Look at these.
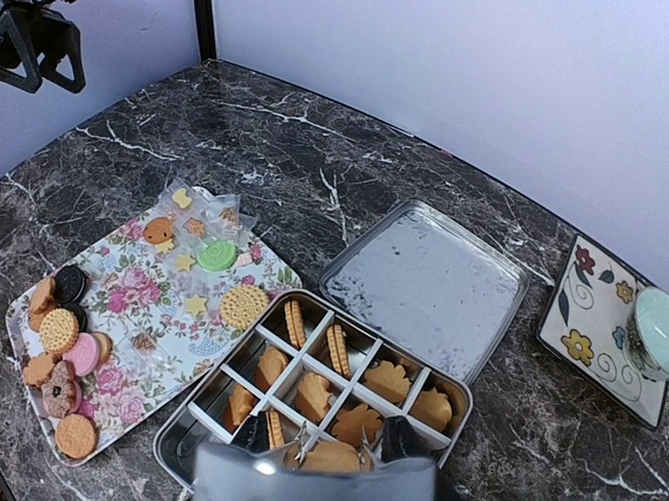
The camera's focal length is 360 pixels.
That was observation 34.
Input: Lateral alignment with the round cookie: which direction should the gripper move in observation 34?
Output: left
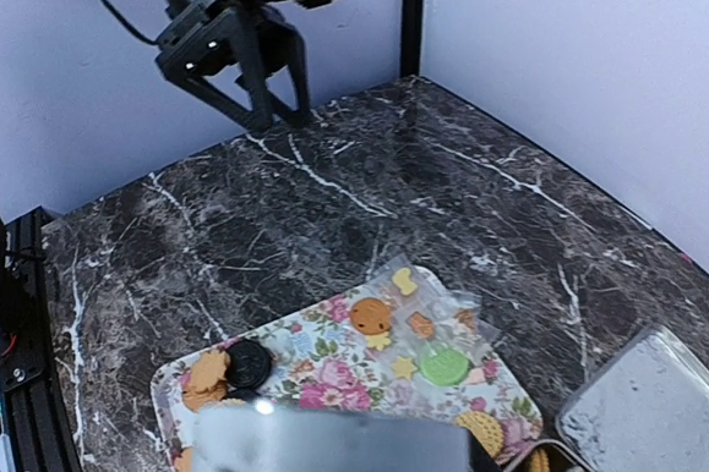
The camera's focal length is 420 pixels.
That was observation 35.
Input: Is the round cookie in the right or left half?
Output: right
